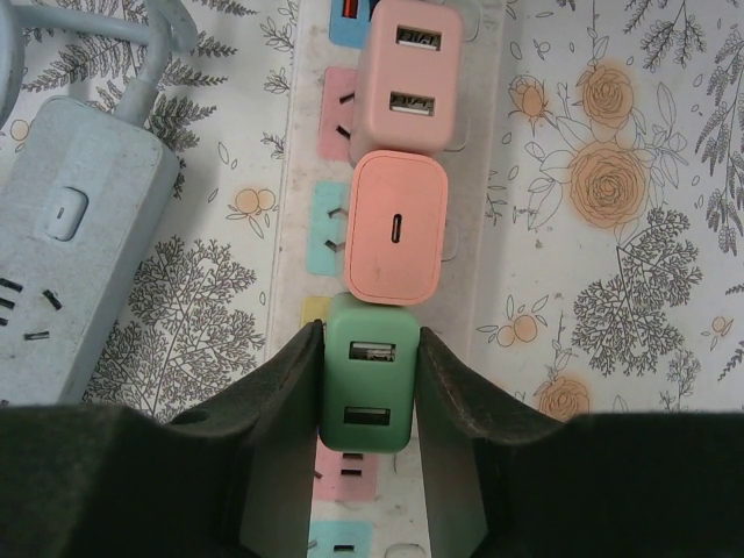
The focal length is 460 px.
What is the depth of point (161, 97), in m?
0.19
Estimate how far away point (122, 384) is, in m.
0.19
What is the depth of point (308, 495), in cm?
11.9
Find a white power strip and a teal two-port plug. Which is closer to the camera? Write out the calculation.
White power strip: at (86, 194), depth: about 15.8 cm
Teal two-port plug: at (370, 337), depth: about 12.4 cm
Depths: 12.4 < 15.8
Closer: teal two-port plug
